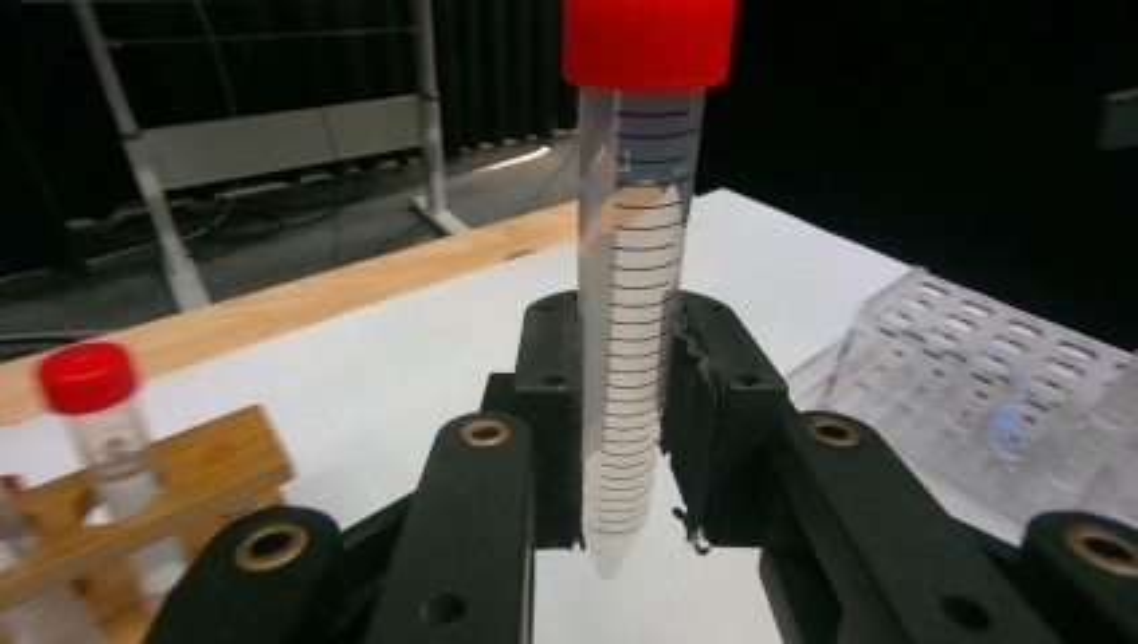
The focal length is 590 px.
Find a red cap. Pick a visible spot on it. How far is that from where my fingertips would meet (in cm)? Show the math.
Where the fingertips would meet: pixel (618, 361), depth ≈ 11.4 cm
Red cap: pixel (650, 46), depth ≈ 6.2 cm
Ahead = object depth − fingertip depth = 6.2 − 11.4 = -5.2 cm
Right of the fingertips ≈ -0.1 cm
Down from the fingertips ≈ -3.7 cm
Distance = √(ahead² + right² + down²) = √((-5.2)² + (-0.1)² + (-3.7)²) = 6.4 cm
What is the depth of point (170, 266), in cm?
148.3
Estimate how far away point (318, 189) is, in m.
2.052
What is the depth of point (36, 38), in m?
1.480
